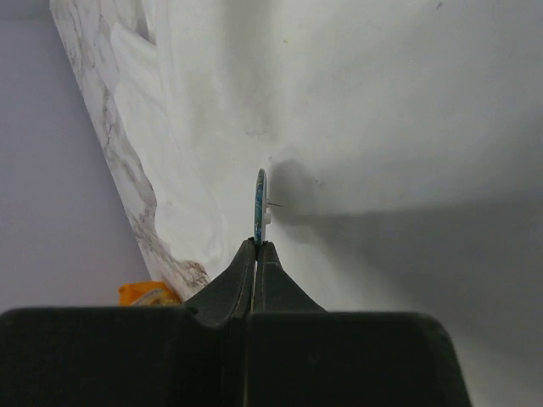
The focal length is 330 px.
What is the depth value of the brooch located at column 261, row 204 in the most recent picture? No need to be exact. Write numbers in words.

One hundred thirty-five millimetres

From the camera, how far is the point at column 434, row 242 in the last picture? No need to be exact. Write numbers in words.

One hundred seven millimetres

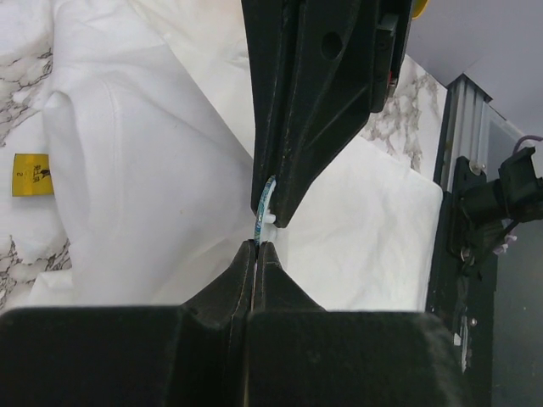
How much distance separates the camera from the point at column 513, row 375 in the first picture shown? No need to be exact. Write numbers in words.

One hundred one millimetres

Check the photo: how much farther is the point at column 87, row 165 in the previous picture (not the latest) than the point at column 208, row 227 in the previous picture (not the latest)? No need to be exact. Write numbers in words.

Two hundred eighty-five millimetres

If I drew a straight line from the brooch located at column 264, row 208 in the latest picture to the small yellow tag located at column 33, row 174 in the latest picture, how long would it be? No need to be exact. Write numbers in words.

Two hundred thirty-four millimetres

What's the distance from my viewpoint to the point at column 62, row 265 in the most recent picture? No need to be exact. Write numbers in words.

Two hundred seventy-two millimetres

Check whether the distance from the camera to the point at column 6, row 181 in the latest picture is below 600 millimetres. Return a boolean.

True

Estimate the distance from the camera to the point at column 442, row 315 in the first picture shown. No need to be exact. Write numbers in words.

One hundred fourteen millimetres

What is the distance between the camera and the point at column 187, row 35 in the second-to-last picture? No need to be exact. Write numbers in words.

One hundred thirty millimetres

